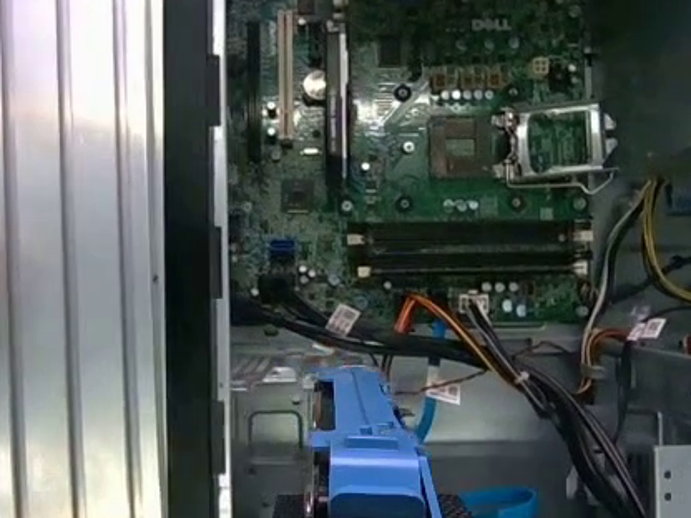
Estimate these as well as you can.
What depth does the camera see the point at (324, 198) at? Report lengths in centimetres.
44.1

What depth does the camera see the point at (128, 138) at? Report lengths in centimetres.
45.7

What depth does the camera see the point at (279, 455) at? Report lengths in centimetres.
43.9

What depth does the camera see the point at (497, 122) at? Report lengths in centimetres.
44.7

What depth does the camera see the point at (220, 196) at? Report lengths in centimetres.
28.8

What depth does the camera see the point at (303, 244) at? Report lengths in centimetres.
43.7

